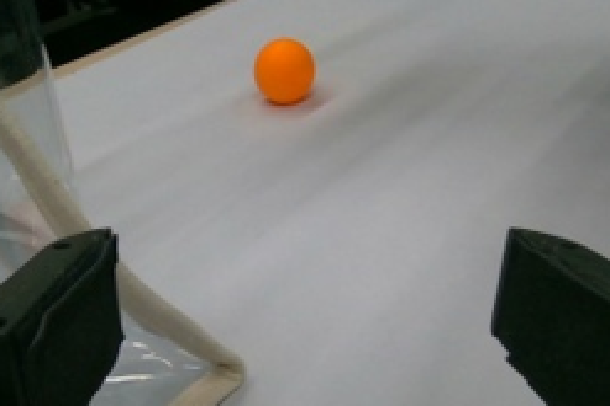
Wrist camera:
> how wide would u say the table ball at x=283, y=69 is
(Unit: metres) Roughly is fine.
roughly 0.04 metres
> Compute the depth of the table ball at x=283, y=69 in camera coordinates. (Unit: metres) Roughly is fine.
roughly 0.31 metres
